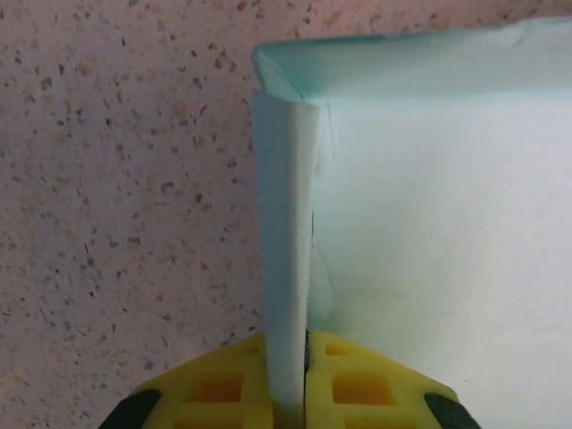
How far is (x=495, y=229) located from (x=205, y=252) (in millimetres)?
78

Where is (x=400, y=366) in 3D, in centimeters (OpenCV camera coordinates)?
(2.2, 2.9, 7.0)

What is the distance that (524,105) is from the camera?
0.080 m

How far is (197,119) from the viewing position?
10.3cm

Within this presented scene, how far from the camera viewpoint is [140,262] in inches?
4.64

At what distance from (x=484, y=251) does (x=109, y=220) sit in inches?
4.31

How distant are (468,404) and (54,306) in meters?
0.140

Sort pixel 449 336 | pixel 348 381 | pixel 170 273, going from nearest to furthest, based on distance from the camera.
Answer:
pixel 348 381, pixel 449 336, pixel 170 273

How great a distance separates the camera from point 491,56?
81 millimetres

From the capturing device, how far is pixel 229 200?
10.5 cm

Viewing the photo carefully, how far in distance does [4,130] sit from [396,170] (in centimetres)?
12.8

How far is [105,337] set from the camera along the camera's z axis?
0.128 meters

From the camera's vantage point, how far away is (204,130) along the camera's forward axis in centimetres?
10.3

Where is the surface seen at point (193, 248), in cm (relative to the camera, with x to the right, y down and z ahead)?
(-2.8, 1.0, 11.1)

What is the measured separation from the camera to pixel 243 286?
4.30 inches

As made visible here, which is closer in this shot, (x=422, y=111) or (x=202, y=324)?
(x=422, y=111)

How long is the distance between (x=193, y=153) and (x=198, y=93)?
0.017 meters

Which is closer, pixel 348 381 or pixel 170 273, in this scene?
pixel 348 381

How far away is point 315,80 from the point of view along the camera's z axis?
9.1 cm

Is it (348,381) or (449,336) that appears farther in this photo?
(449,336)

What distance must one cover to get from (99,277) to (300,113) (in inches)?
4.13

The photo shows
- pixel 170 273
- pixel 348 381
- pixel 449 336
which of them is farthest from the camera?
pixel 170 273

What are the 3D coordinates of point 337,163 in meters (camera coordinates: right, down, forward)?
(0.013, -0.013, 0.091)
